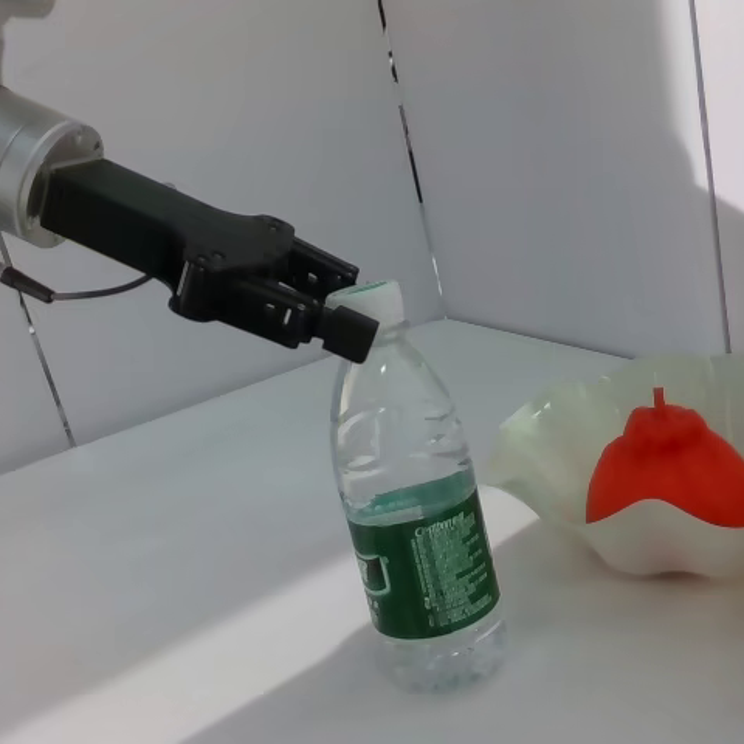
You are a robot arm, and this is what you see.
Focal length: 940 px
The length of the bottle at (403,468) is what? approx. 17.9 cm
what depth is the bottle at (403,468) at approx. 38.0 cm
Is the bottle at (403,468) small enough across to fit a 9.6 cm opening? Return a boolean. true
